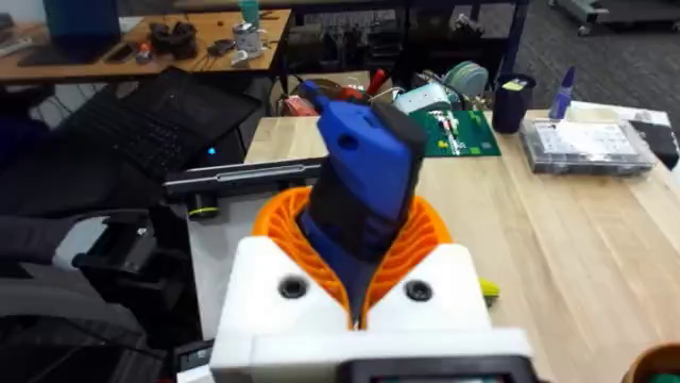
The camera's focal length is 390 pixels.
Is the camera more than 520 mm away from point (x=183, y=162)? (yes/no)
yes

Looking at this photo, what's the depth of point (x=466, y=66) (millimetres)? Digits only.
1121

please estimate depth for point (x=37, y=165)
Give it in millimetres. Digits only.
1470

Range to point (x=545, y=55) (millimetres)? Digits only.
3059

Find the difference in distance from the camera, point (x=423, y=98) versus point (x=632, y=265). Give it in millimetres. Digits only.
431

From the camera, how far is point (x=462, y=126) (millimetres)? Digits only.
821

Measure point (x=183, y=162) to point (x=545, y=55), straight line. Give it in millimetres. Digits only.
3108

